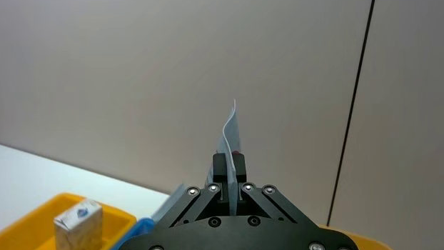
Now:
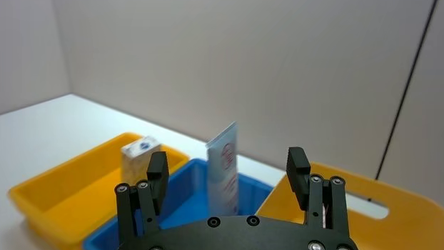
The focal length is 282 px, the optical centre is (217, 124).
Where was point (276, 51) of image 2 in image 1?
[223, 95]
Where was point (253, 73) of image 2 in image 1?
[201, 118]
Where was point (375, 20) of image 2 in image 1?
[315, 65]
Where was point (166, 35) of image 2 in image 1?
[105, 79]
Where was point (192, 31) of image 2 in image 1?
[133, 75]
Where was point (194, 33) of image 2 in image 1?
[135, 77]
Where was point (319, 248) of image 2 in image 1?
on the gripper
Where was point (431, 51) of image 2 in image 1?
[368, 93]
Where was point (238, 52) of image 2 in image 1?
[184, 96]
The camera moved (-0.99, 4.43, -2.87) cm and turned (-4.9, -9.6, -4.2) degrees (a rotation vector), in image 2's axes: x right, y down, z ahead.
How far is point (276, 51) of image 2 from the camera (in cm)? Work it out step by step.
Match in image 1: (223, 95)
Lens distortion: small
With the camera's turn undone = (223, 95) rotated by (4.9, 9.6, 4.2) degrees = (274, 72)
Shift in y = 72 − 51 = 21 px
Pixels from centre = 72 − 124 = -52 px
Depth = (focal length × move down − pixels from centre × move ahead) / shift = (282 × 4.43 − (-52) × (-2.87)) / 21 = (1249.26 − 149.24) / 21 = 1100.02 / 21 = 52.4 cm
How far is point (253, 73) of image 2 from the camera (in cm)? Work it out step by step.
Match in image 1: (201, 118)
Lens distortion: small
With the camera's turn undone = (201, 118) rotated by (4.9, 9.6, 4.2) degrees = (250, 94)
Shift in y = 94 − 73 = 21 px
Pixels from centre = 94 − 124 = -30 px
Depth = (focal length × move down − pixels from centre × move ahead) / shift = (282 × 4.43 − (-30) × (-2.87)) / 21 = (1249.26 − 86.1) / 21 = 1163.16 / 21 = 55.4 cm
